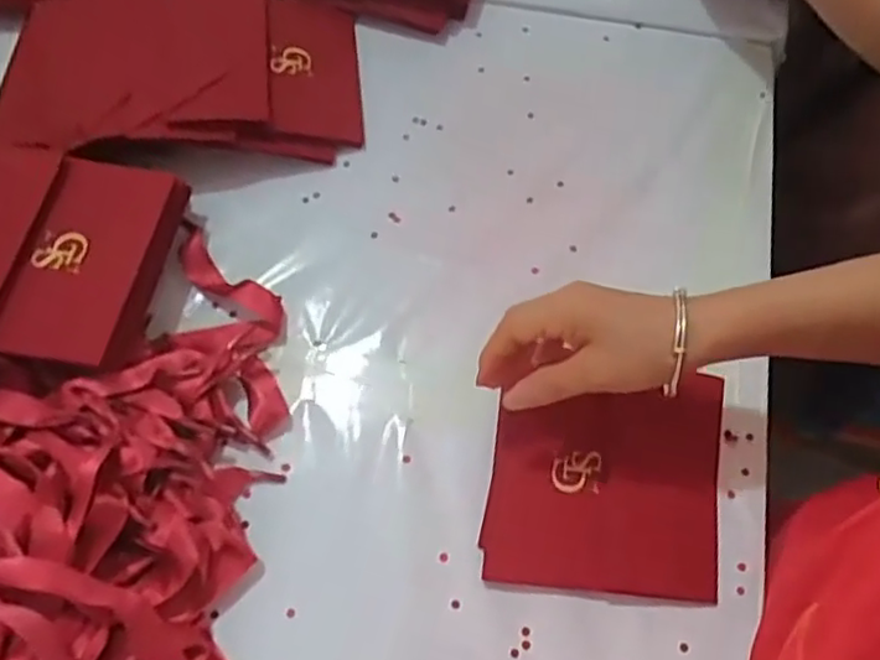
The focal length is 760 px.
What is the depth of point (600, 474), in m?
0.465
